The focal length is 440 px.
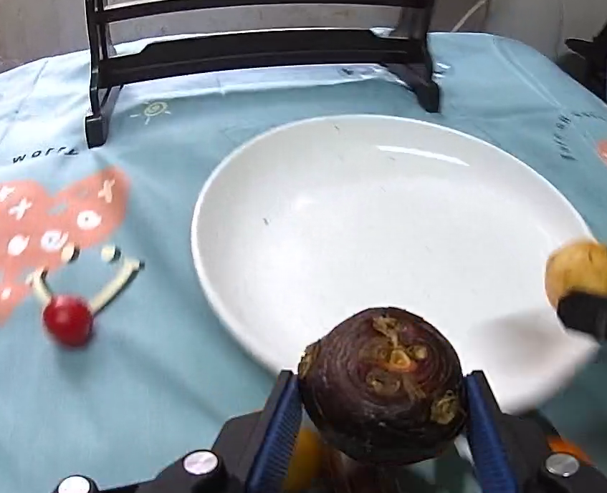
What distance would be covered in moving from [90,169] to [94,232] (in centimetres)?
7.5

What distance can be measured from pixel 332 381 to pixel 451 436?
0.112ft

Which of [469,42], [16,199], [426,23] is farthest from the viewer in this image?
[469,42]

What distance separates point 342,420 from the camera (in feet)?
0.327

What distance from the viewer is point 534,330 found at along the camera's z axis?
0.744 feet

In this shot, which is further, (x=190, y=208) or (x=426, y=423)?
(x=190, y=208)

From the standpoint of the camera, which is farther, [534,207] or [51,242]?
[534,207]

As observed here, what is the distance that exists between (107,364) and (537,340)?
0.238 m

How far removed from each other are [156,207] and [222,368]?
0.136 metres

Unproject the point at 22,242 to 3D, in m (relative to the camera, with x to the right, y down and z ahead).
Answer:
(-0.201, -0.005, 0.266)

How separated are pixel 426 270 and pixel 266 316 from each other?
103 mm

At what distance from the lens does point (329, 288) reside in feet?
0.825

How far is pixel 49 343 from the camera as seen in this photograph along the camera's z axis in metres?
0.219

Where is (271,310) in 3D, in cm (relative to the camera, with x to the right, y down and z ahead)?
(-1.7, 3.4, 23.5)

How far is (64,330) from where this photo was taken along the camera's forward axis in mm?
211

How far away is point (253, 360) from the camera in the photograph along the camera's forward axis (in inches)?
8.69

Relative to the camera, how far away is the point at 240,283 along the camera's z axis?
9.52 inches

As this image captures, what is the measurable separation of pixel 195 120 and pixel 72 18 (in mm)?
778

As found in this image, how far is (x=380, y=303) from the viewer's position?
9.57 inches

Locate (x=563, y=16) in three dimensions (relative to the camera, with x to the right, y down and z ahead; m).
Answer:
(0.766, -0.736, 1.054)

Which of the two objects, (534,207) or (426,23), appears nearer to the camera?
(534,207)

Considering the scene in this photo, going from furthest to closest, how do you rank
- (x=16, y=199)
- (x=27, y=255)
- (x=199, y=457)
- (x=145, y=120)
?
(x=145, y=120) > (x=16, y=199) > (x=27, y=255) > (x=199, y=457)

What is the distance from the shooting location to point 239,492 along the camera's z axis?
0.074 meters
